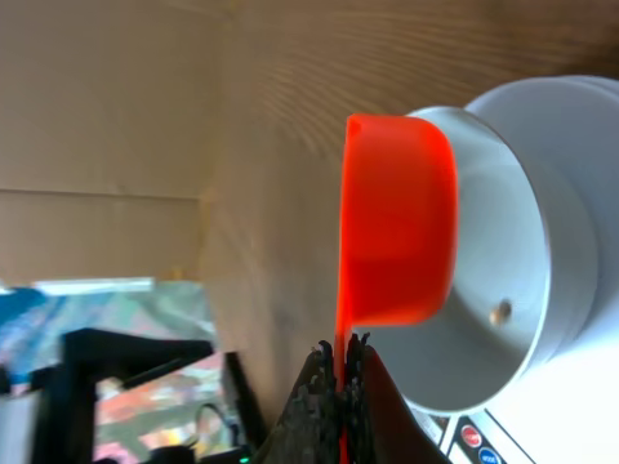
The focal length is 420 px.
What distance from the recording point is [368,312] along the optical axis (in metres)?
0.097

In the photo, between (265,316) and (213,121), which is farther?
(213,121)

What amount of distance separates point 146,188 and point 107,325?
0.348m

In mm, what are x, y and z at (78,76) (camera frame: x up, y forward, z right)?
(279, 766, -415)

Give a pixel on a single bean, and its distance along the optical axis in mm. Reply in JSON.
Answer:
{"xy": [503, 311], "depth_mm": 183}

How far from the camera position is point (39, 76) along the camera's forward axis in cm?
74.6

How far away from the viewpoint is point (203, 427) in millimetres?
690

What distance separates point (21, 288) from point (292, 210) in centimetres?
70.3

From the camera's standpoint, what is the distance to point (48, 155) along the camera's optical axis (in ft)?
2.642

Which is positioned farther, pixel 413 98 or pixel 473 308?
pixel 413 98

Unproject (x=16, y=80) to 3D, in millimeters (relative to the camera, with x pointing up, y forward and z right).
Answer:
(261, 738, -504)

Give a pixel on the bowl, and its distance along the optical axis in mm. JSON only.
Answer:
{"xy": [540, 193], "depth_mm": 120}

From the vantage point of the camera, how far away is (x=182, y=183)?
3.021 ft

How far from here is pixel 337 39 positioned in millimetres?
409

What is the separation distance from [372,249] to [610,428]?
13.7 cm

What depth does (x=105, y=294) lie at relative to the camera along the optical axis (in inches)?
37.94

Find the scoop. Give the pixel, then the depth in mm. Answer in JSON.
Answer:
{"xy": [399, 221], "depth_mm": 95}

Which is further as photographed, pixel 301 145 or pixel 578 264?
pixel 301 145

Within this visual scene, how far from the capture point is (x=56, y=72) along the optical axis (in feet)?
2.470

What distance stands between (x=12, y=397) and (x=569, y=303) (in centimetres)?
22.4
